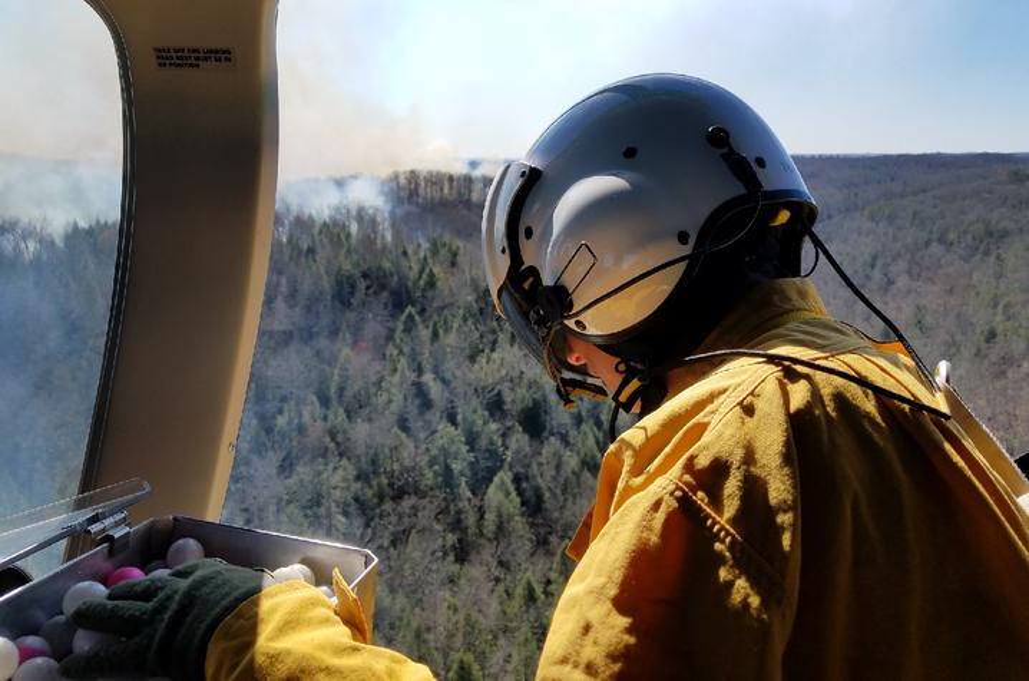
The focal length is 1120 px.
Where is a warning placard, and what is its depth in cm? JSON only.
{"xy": [194, 58], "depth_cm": 127.3}
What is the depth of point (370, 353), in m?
1.650
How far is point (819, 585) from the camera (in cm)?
66.6
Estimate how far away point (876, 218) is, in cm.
163.0
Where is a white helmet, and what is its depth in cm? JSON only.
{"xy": [632, 215], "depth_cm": 90.0}
